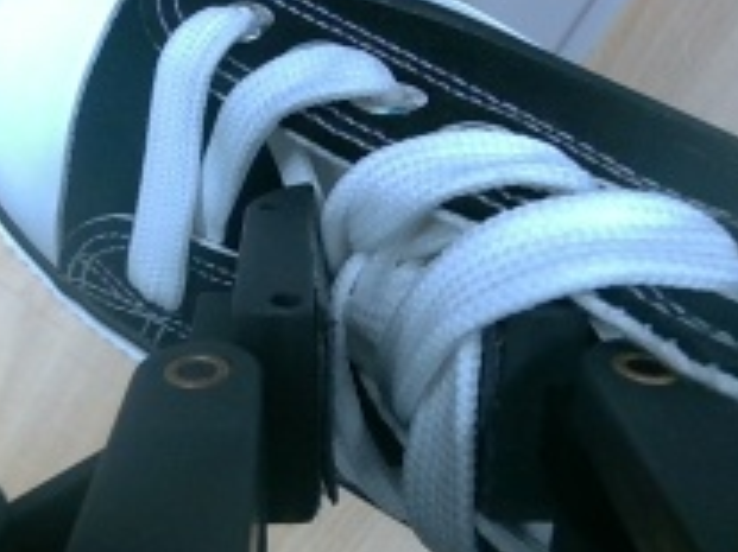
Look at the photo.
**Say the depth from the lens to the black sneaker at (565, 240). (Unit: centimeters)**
9.0 centimeters.

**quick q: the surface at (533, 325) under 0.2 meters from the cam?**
Yes

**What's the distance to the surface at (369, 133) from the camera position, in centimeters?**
The depth is 12.0 centimeters.

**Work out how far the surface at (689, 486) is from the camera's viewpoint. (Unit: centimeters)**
That's 6.5 centimeters.

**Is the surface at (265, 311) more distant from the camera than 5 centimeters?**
Yes

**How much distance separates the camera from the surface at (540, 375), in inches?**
Close to 3.5 inches.

